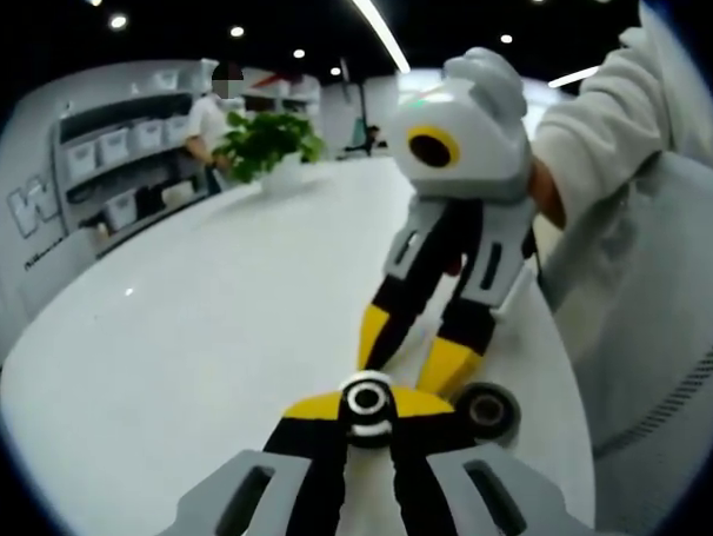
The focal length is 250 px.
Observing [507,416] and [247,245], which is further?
[247,245]

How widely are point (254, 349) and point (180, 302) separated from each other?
0.520ft

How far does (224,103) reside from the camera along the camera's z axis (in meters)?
1.174

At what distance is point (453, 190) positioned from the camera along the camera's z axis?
0.135 m

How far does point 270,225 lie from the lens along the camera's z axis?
0.477 meters

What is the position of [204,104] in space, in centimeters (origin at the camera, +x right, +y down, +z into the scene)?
(-94.2, -101.6, 108.3)

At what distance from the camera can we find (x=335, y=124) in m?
4.524

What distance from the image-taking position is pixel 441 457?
0.051m

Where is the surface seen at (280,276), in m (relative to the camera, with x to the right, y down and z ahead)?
(-0.090, 0.009, 0.287)

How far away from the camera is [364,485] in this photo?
0.295 ft

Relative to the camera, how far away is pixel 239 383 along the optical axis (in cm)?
15.4

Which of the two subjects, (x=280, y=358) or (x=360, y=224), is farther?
(x=360, y=224)

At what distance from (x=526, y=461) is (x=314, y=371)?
151 mm

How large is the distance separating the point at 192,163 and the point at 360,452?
3155 millimetres

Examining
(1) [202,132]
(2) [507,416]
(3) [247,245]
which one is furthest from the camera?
(1) [202,132]

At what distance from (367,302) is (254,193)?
2.700ft

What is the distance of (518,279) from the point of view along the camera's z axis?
0.107m

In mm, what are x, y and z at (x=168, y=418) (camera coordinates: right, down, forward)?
(-139, 109, 119)

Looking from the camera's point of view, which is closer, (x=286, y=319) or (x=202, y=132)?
(x=286, y=319)

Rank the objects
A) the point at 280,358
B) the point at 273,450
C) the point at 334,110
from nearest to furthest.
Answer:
the point at 273,450 < the point at 280,358 < the point at 334,110

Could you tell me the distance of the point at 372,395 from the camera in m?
0.123

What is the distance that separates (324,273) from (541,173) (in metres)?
0.235

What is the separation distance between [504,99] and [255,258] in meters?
0.342
